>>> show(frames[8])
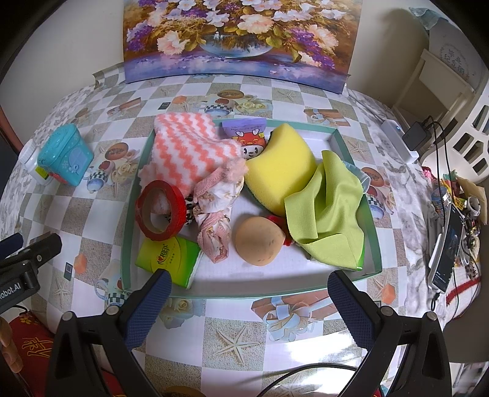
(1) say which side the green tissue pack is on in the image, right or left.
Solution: left
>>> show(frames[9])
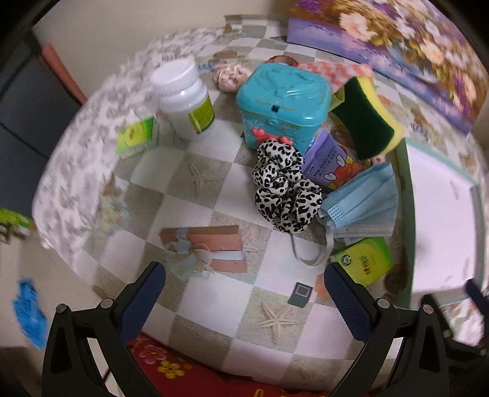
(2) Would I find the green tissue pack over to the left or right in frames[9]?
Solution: right
